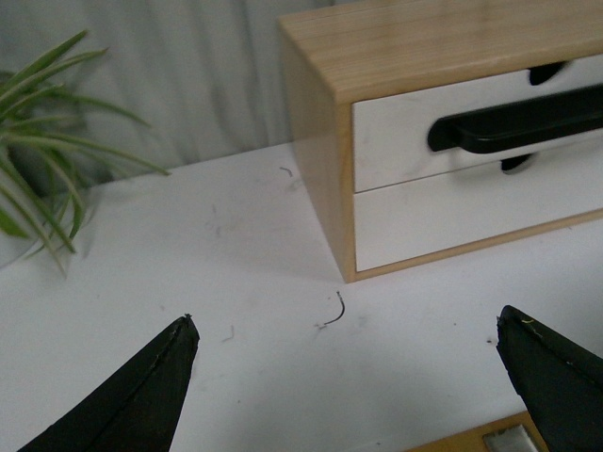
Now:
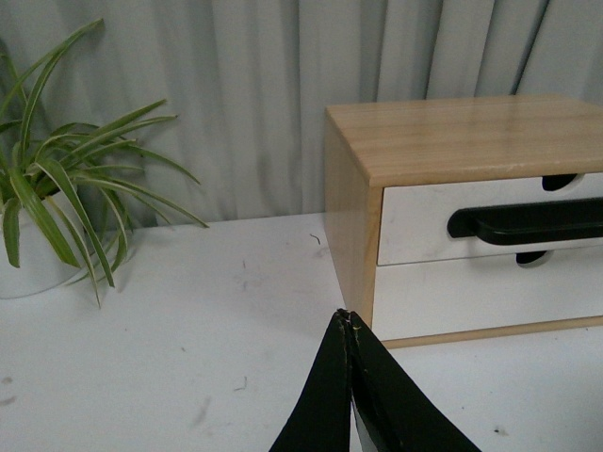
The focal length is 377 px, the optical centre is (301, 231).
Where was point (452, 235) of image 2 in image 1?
[433, 149]
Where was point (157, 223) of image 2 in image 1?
[113, 178]
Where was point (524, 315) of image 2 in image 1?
[509, 223]
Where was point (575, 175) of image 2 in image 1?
[563, 63]
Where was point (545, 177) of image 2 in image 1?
[531, 69]
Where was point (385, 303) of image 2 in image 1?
[368, 231]
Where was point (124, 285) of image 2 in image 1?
[89, 250]
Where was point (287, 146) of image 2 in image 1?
[241, 71]
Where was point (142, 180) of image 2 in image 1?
[84, 131]
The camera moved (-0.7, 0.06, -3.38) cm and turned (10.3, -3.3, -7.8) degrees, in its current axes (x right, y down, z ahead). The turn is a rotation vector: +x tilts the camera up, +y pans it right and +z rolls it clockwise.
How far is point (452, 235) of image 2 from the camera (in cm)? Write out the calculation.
In image 1: (433, 149)
Lens distortion: small
Without the rotation = (433, 149) rotated by (-10.3, 3.3, 7.8) degrees = (461, 237)
Shift in x = 461 − 452 = 9 px, too small to triangulate
Depth by eye ≈ 33.7 cm
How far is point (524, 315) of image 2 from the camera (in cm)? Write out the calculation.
In image 1: (509, 223)
Lens distortion: small
Without the rotation = (509, 223) rotated by (-10.3, 3.3, 7.8) degrees = (537, 324)
Shift in x = 537 − 524 = 13 px
Pixels from centre = 537 − 301 = 236 px
Depth = (focal length × move right − pixels from centre × move ahead) / shift = (377 × (-0.7) − 236 × (-3.38)) / 13 = (-263.9 − (-797.68)) / 13 = 533.78 / 13 = 41.1 cm
